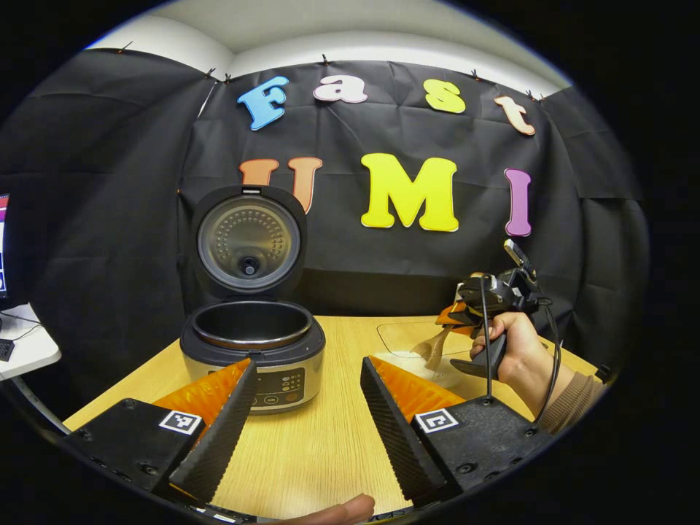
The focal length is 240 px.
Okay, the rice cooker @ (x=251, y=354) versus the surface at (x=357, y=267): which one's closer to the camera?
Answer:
Looking at the rice cooker @ (x=251, y=354) and the surface at (x=357, y=267), the camera sits closer to the rice cooker @ (x=251, y=354).
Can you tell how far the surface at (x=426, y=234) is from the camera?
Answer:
Measured from the camera, the surface at (x=426, y=234) is 71.2 centimeters away.
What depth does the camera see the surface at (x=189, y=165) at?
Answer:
The surface at (x=189, y=165) appears at a camera distance of 69.5 centimeters.
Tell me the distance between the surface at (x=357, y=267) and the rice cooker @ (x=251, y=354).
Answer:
A straight line from the surface at (x=357, y=267) to the rice cooker @ (x=251, y=354) would be 53.4 centimeters long.
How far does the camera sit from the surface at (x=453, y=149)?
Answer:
From where the picture was taken, the surface at (x=453, y=149) is about 66.9 centimeters away.
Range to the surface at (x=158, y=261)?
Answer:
Looking through the camera, the surface at (x=158, y=261) is about 63.8 centimeters away.
